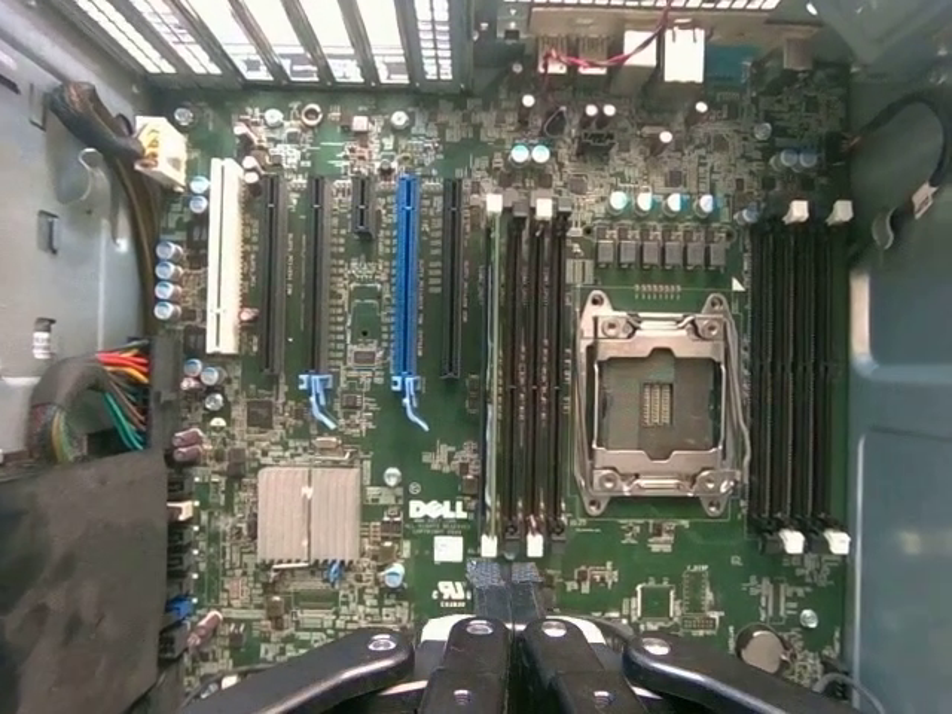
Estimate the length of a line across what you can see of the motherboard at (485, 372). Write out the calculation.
Real size ~ 30.1 cm
Edge pixels: (183, 372), (836, 374)
Size in pixels = sqrt((836 - 183)**2 + (374 - 372)**2) = 653 px
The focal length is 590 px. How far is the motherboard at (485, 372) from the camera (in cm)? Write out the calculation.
Depth = focal length * real size / size in pixels = 590 * 30.1 / 653 = 27.2 cm
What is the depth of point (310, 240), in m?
0.263
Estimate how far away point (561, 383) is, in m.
0.271
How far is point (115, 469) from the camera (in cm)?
21.0
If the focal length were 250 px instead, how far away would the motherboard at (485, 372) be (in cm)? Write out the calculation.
Depth = focal length * real size / size in pixels = 250 * 30.1 / 653 = 11.5 cm
